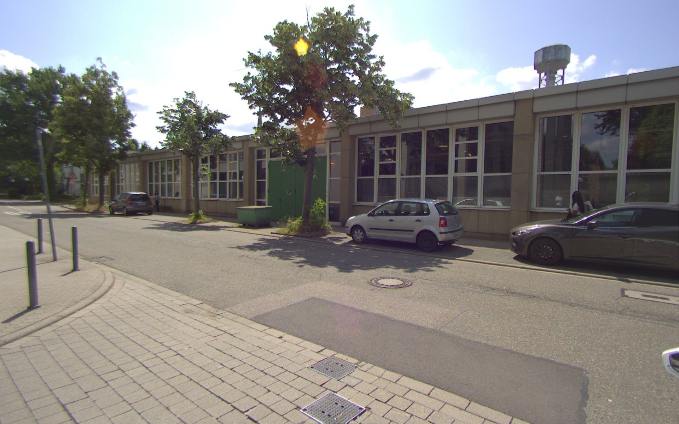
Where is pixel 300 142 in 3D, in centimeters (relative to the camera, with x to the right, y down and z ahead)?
(-174, -289, 1458)

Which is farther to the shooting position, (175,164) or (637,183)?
(175,164)

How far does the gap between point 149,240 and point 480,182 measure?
38.0 ft

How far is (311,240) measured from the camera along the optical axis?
39.5ft

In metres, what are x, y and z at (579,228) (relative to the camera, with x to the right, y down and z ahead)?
(5.32, 0.29, 7.81)

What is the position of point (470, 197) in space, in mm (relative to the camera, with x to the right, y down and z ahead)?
(4955, -637, 13440)

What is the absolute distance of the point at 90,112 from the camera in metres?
26.3

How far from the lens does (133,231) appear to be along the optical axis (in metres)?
13.0

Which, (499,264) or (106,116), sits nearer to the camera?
(499,264)

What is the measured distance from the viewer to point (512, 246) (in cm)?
879

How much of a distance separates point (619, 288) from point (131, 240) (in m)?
12.4

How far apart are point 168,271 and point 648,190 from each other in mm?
12919

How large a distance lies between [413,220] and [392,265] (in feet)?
8.89

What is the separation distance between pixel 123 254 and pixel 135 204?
17.9 metres

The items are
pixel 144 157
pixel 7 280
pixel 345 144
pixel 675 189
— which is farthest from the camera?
pixel 144 157

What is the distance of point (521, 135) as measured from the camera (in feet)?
38.3

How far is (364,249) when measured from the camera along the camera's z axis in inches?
402

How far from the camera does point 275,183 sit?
2025 cm

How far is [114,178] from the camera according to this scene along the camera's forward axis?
3584 cm

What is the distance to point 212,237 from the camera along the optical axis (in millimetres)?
11925

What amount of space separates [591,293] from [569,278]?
1.14 m

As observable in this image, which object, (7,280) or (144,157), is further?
(144,157)

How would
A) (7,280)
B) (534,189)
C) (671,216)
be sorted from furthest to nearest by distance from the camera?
1. (534,189)
2. (671,216)
3. (7,280)
